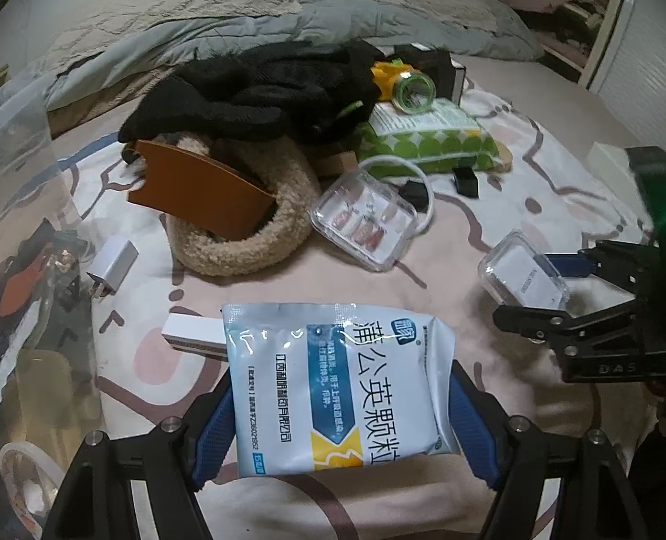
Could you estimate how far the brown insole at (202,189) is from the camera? Approximately 18.1cm
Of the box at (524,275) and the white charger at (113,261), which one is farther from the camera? The white charger
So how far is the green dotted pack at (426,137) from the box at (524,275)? Approximately 16.8cm
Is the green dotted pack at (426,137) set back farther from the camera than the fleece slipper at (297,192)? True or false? True
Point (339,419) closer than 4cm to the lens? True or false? False
